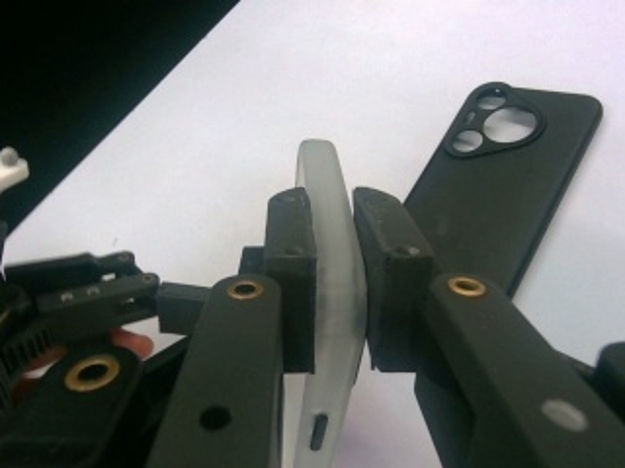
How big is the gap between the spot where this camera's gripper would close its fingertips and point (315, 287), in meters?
0.03

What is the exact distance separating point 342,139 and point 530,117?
0.13 m

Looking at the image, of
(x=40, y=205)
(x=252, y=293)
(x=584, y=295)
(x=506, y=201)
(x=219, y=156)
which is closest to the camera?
(x=252, y=293)

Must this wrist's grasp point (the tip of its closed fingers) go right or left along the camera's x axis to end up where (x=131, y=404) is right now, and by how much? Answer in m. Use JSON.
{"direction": "left", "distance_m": 0.029}

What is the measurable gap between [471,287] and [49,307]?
0.520ft

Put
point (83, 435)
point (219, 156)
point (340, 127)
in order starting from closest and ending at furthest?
point (83, 435), point (340, 127), point (219, 156)

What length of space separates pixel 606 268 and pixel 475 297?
17.4cm

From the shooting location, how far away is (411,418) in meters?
0.20

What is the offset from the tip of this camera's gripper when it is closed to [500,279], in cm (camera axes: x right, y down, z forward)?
(8.8, 1.6, 10.0)

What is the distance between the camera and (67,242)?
1.300ft

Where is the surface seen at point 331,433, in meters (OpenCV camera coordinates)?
(0.004, 0.046, 0.098)

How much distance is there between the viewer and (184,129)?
42.0 cm

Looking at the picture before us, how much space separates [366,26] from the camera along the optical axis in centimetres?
39.0

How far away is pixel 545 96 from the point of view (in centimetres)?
25.8

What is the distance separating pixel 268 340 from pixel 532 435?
35mm

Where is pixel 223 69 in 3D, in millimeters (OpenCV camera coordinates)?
(-96, -178, 454)

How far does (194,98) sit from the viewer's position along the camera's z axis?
0.45 metres

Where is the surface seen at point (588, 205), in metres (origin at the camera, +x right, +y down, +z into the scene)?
(0.144, -0.015, 0.225)

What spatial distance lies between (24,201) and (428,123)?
1.515 ft

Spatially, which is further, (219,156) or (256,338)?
(219,156)

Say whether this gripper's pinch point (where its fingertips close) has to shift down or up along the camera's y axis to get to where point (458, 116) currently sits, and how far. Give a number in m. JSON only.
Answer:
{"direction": "up", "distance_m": 0.083}

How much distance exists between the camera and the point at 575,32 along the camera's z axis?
11.42 inches

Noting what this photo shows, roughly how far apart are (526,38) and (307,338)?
313 millimetres

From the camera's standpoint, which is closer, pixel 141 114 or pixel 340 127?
pixel 340 127

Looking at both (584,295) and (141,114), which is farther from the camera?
(141,114)

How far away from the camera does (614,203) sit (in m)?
0.22

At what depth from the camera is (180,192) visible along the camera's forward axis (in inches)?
14.57
